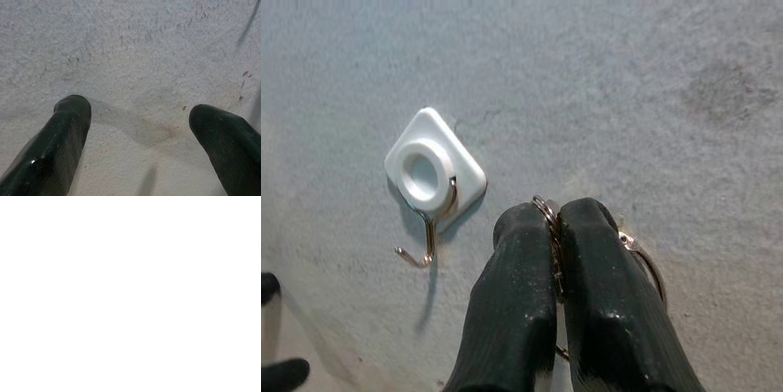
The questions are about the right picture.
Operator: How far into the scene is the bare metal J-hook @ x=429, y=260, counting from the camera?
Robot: Roughly 161 millimetres
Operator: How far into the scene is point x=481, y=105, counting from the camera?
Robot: Roughly 127 millimetres
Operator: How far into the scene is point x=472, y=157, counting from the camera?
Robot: Roughly 135 millimetres
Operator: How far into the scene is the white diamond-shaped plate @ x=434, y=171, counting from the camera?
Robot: Roughly 138 millimetres
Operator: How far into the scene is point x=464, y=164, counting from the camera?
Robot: Roughly 132 millimetres
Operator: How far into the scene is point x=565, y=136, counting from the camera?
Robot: Roughly 114 millimetres
